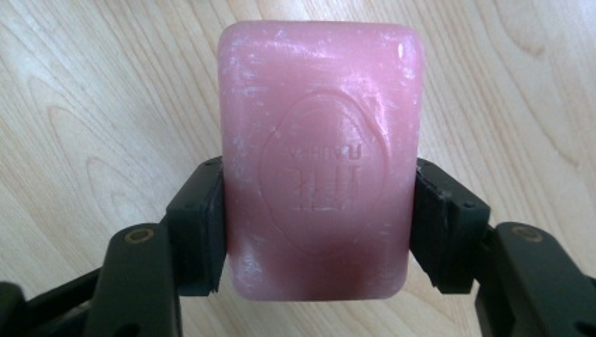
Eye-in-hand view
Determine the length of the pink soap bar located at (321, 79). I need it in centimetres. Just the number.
6.8
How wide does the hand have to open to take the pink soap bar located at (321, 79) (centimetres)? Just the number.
4.6
